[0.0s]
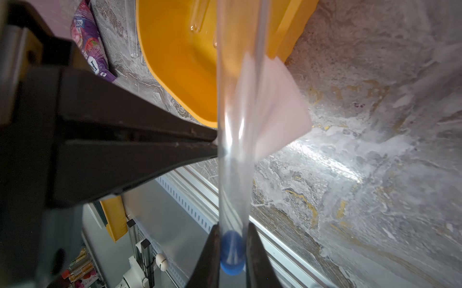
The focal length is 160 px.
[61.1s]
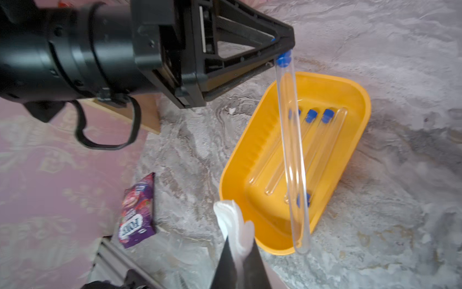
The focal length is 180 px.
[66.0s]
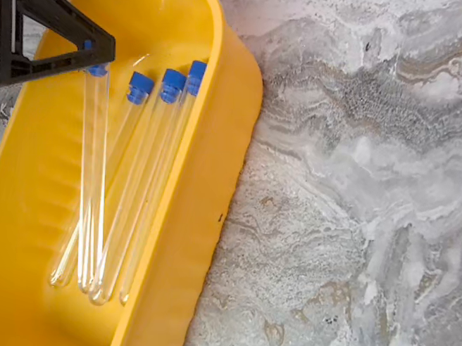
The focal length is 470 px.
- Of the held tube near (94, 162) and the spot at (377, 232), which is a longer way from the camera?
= held tube near (94, 162)
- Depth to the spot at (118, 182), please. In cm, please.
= 36.6
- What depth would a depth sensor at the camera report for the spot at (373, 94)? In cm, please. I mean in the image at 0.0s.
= 12.9
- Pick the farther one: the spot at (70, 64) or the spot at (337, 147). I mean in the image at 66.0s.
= spot at (70, 64)
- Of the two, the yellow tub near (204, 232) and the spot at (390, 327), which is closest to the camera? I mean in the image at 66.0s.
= spot at (390, 327)
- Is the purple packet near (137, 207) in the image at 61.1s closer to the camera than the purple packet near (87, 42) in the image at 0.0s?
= no
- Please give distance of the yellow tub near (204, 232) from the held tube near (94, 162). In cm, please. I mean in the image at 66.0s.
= 14.1
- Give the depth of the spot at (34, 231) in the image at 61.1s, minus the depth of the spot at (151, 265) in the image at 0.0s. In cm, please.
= -24.6
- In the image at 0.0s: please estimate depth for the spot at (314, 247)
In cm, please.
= 20.3
